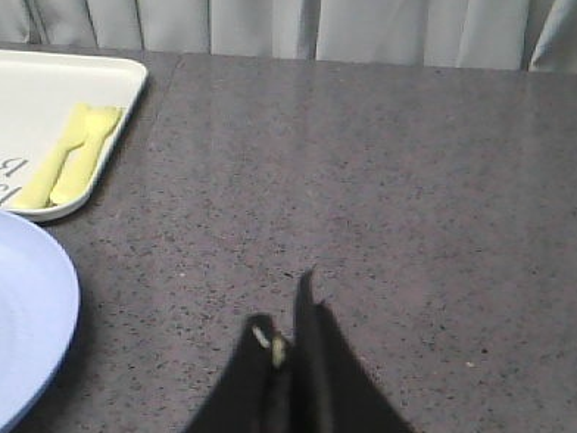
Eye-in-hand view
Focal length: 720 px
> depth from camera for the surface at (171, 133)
61.1 cm
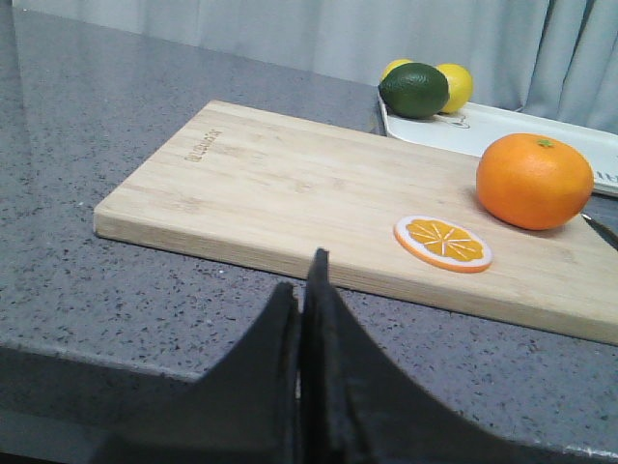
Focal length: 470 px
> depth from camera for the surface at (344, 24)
72.4 cm
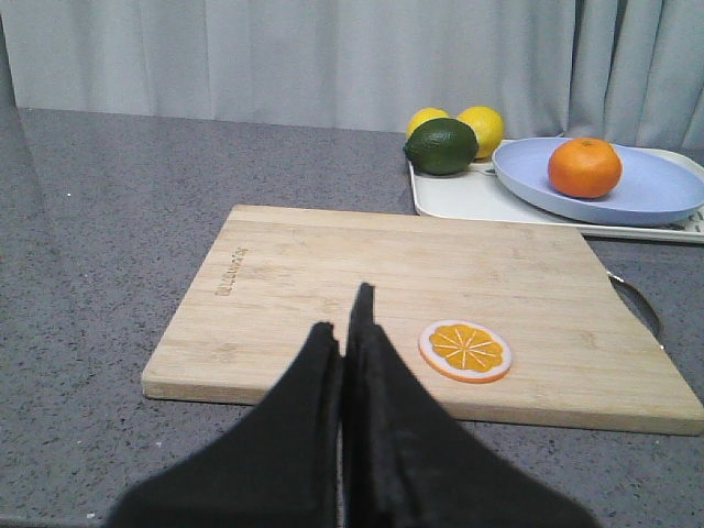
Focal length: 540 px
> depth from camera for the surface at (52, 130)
73.5 cm
